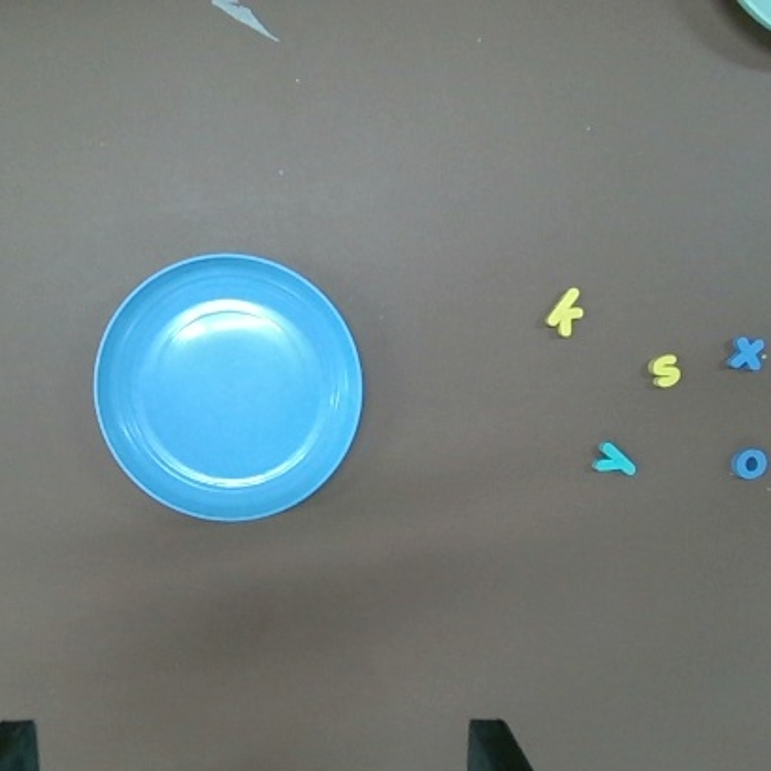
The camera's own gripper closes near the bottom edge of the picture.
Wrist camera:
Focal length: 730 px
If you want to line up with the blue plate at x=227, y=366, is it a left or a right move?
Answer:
Going by the photo, left.
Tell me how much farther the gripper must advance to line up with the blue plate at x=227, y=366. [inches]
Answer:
The blue plate at x=227, y=366: 15.8 in.
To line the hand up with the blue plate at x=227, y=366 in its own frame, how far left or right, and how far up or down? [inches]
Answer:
Go 1.9 in left and 3.9 in up.
